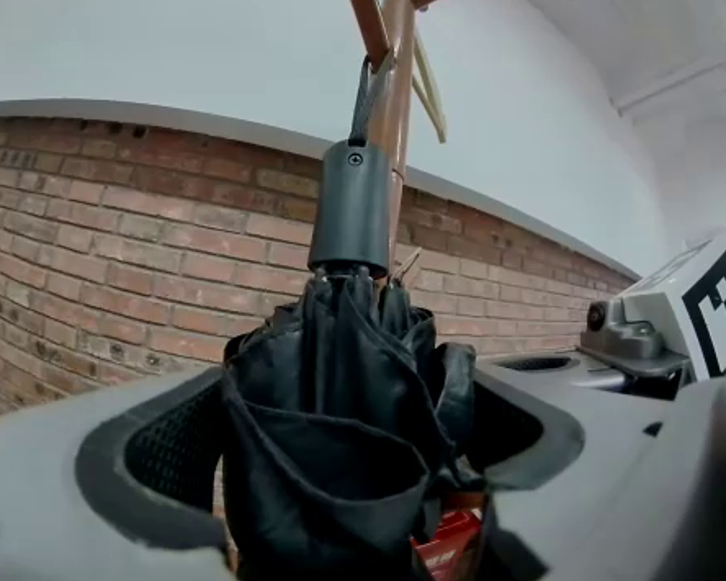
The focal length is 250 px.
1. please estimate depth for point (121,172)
approximately 37.8 centimeters
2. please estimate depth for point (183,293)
approximately 46.1 centimeters
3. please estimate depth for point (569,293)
approximately 96.6 centimeters
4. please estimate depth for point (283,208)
approximately 52.4 centimeters
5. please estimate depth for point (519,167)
approximately 59.1 centimeters
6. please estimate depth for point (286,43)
approximately 35.0 centimeters
